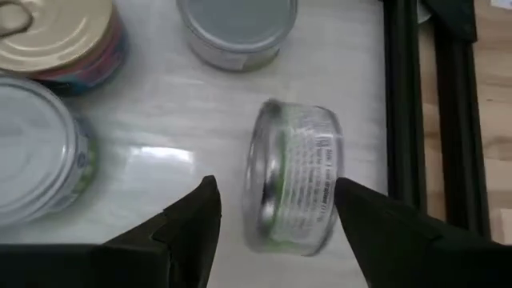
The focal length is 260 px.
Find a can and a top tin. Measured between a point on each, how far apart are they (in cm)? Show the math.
Can: at (49, 154), depth ≈ 14.4 cm
Top tin: at (65, 33), depth ≈ 14.5 cm
Gap across the image ≈ 6.9 cm
Depth gap = 14.5 - 14.4 = 0.1 cm
Distance = sqrt(gap across the image^2 + depth gap^2) = sqrt(6.9^2 + 0.1^2) = 6.9 cm
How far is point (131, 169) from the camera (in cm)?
18.2
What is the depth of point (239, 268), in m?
0.180
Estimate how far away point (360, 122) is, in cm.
21.4
